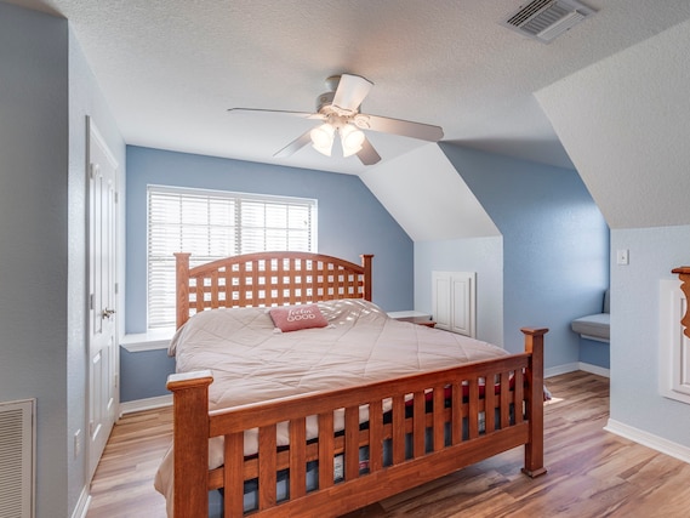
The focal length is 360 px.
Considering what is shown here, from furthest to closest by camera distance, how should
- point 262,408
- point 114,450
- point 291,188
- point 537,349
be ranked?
1. point 291,188
2. point 114,450
3. point 537,349
4. point 262,408

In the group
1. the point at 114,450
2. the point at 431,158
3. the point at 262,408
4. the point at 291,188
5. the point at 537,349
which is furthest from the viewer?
the point at 291,188

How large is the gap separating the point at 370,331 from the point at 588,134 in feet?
6.76

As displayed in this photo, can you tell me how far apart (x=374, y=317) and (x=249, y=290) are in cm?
125

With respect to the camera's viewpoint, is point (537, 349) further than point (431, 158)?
No

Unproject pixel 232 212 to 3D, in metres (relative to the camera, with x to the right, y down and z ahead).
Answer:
(-1.18, -0.48, 3.87)

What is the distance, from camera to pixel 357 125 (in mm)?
2065

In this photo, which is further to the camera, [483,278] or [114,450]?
[483,278]

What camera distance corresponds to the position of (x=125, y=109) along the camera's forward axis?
8.70ft

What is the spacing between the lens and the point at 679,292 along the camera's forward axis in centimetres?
231

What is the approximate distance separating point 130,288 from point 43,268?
1959 millimetres

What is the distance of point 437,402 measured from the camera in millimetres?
1809

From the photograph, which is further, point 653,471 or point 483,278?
point 483,278

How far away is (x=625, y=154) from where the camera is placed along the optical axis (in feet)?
7.30

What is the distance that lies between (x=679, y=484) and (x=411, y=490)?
5.07 feet

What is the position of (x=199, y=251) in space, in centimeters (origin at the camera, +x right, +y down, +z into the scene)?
(-146, -7, 374)

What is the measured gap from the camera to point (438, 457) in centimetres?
180

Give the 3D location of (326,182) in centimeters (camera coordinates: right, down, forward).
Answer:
(-21, -90, 429)

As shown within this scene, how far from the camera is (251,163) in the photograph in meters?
3.92

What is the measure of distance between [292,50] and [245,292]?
2316 mm

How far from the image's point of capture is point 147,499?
2.01 m

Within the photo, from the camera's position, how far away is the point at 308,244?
14.0 ft

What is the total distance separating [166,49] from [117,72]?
0.47 metres
